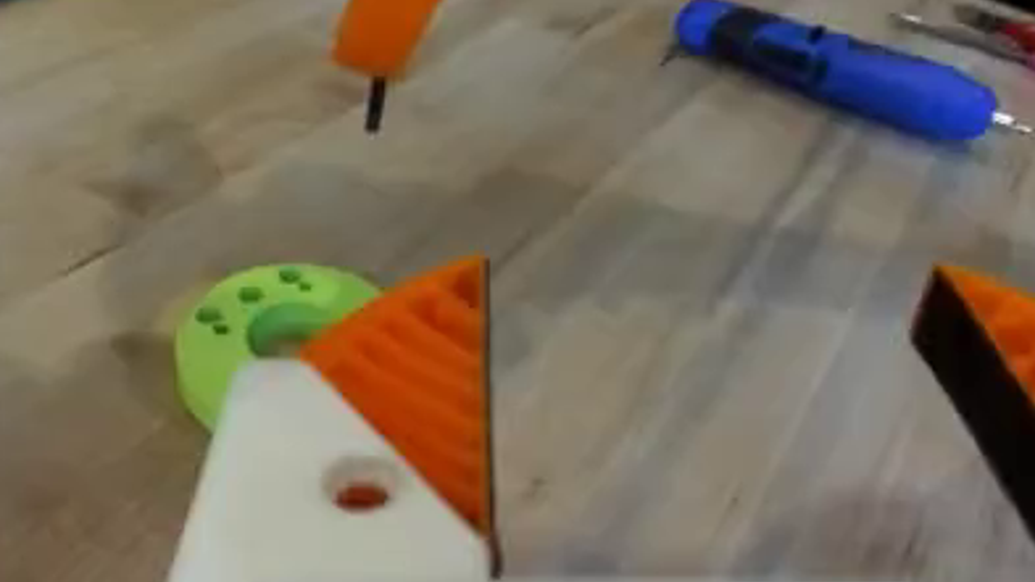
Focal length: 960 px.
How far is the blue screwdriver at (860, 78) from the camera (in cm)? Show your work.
Real span ≈ 24.6 cm
Edge pixels: (678, 23), (1031, 130)
Apparent span = √((1031 - 678)² + (130 - 23)²) = 369 px
Depth = focal length · real span / apparent span = 960 · 24.6 / 369 = 64.0 cm
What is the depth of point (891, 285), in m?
0.49
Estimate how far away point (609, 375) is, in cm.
40.3
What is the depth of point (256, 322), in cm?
37.3
